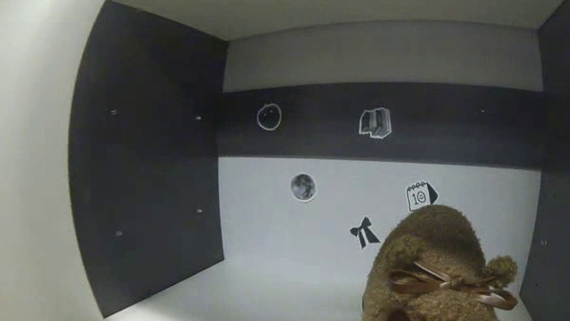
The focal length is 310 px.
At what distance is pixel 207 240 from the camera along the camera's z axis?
0.47m

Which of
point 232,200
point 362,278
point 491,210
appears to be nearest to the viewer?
point 491,210

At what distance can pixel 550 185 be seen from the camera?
25.0 centimetres

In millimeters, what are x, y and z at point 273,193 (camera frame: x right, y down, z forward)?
(-18, 55, 453)

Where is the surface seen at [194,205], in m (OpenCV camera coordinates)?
(-0.141, 0.072, 0.452)

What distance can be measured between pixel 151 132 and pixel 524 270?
1.782 feet

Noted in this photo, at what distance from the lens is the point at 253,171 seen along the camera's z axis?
467 mm

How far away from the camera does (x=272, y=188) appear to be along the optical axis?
0.45 m

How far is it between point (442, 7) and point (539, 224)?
1.122 ft

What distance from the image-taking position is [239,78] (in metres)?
0.48

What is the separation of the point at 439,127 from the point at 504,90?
10.6 centimetres

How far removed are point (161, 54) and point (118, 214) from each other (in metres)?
0.24

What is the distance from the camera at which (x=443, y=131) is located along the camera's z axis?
34.1 centimetres

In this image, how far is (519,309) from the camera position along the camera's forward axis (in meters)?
0.26

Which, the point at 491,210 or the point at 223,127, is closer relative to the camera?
the point at 491,210

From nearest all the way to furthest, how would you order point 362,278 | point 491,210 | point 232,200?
point 491,210
point 362,278
point 232,200

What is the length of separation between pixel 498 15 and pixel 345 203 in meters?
0.36

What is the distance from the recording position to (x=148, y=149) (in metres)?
0.37

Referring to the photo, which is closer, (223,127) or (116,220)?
(116,220)

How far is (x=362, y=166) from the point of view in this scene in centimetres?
38.9

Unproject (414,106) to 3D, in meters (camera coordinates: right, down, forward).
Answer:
(0.159, -0.083, 0.357)

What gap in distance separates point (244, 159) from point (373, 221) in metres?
0.22
